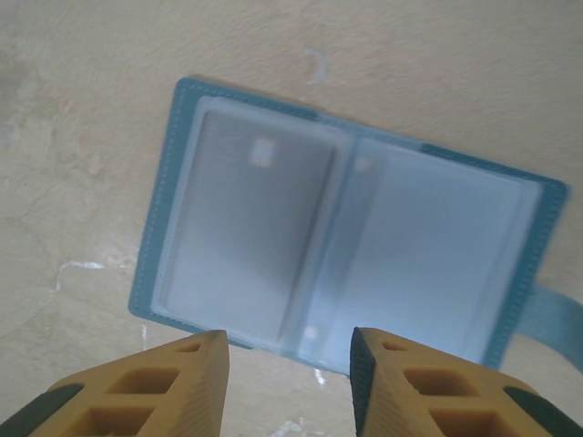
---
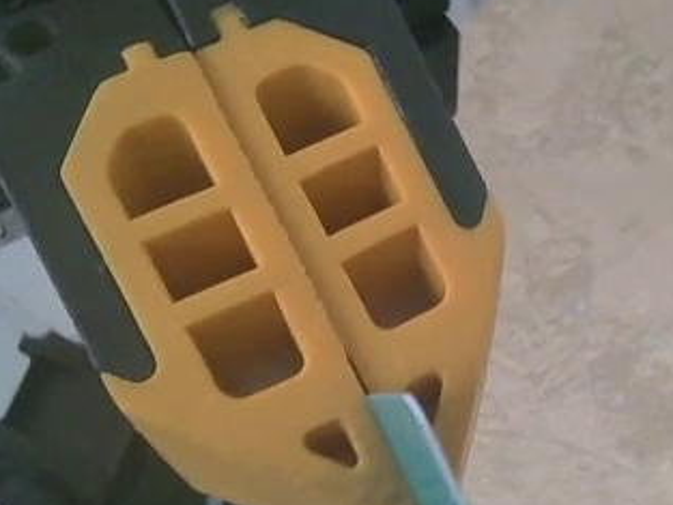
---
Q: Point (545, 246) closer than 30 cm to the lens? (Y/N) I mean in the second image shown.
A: N
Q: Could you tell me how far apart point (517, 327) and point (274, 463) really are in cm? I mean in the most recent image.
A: around 37.0 cm
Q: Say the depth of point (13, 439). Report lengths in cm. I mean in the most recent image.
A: around 41.1 cm
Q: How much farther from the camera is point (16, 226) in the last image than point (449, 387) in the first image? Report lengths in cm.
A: 8.5 cm
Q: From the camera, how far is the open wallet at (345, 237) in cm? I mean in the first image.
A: around 14.5 cm
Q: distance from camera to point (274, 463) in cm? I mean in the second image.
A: around 9.6 cm
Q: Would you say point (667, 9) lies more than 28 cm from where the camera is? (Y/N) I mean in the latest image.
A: Y
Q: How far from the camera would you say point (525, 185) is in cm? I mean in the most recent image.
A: around 52.1 cm
